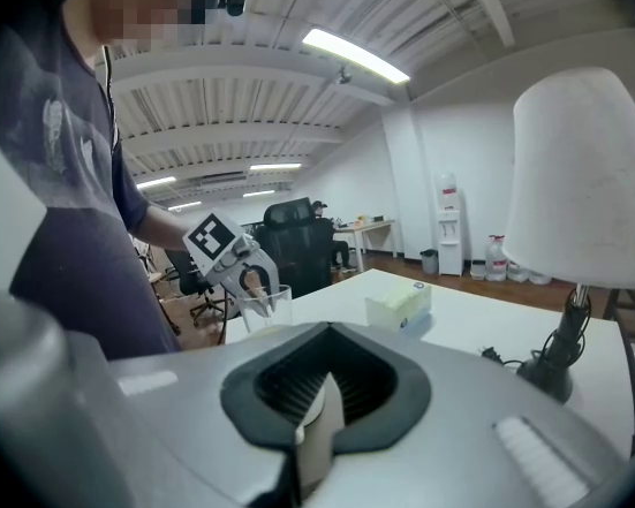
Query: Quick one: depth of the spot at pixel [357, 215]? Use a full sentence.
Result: The spot at pixel [357, 215] appears at a camera distance of 12.7 feet.
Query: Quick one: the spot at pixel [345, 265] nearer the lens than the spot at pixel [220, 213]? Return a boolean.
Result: False
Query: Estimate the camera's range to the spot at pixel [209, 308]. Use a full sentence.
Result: Judging by eye, the spot at pixel [209, 308] is 7.4 feet from the camera.
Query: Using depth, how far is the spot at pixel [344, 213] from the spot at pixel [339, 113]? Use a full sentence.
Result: Measured point to point, the spot at pixel [344, 213] and the spot at pixel [339, 113] are 7.6 feet apart.
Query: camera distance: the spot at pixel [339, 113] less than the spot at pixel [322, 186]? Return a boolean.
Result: True
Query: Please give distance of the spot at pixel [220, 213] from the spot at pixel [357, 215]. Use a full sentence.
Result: A straight line from the spot at pixel [220, 213] to the spot at pixel [357, 215] would be 12.7 feet long.
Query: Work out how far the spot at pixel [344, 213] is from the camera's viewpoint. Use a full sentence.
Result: The depth of the spot at pixel [344, 213] is 14.0 feet.
